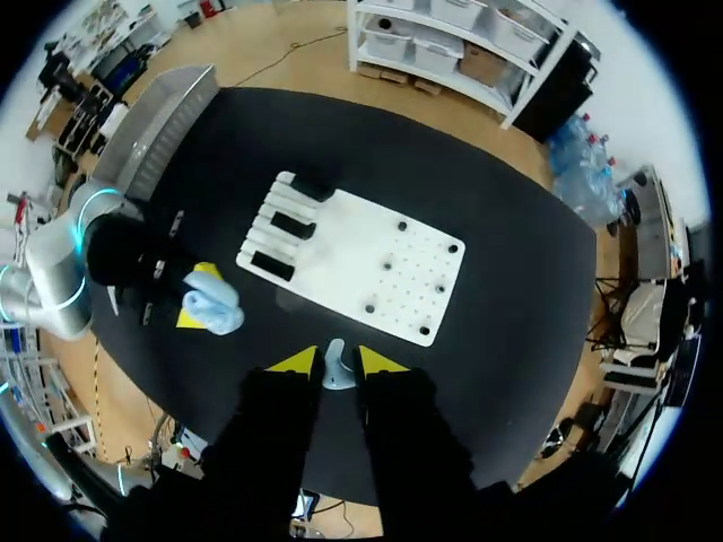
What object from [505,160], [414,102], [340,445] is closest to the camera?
[340,445]

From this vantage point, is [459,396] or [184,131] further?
[184,131]

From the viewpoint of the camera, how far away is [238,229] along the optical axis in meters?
0.333

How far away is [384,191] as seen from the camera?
0.336m

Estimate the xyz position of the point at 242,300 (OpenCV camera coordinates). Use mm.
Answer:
(-150, 54, 318)

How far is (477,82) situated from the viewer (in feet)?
3.491

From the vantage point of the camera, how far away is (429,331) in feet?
0.953

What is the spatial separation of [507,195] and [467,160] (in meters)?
0.094

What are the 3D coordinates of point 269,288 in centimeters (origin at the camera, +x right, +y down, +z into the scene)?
(-10.8, 3.5, 32.0)

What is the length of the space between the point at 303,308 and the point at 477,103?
180.4 centimetres

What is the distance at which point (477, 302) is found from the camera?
0.309 metres

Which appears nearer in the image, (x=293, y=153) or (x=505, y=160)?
(x=293, y=153)

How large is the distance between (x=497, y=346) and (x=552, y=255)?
7.97 inches

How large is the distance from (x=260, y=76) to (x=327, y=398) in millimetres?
2001

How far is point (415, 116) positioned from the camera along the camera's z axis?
1214 millimetres

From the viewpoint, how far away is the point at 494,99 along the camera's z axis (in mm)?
1051

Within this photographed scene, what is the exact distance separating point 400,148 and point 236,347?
1.301 ft

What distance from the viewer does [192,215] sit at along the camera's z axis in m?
0.339

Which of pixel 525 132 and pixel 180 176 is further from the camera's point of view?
pixel 525 132

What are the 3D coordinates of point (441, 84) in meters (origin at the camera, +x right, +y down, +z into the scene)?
(0.640, -1.221, 1.190)

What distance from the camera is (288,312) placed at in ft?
1.032

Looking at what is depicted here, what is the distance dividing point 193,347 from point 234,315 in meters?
0.230

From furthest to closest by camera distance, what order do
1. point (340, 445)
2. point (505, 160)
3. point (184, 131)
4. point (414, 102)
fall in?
point (414, 102) → point (505, 160) → point (184, 131) → point (340, 445)
